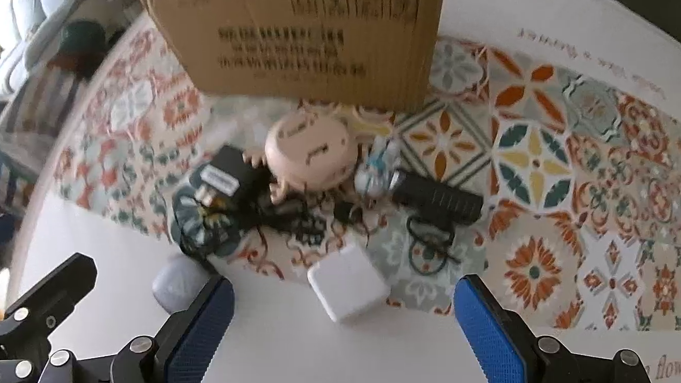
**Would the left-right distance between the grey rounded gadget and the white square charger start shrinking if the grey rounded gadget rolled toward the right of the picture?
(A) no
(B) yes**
B

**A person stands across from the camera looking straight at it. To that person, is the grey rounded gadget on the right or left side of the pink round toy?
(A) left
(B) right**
B

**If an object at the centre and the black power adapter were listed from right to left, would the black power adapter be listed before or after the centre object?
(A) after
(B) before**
A

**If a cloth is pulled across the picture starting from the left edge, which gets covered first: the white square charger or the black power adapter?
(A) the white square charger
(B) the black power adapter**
B

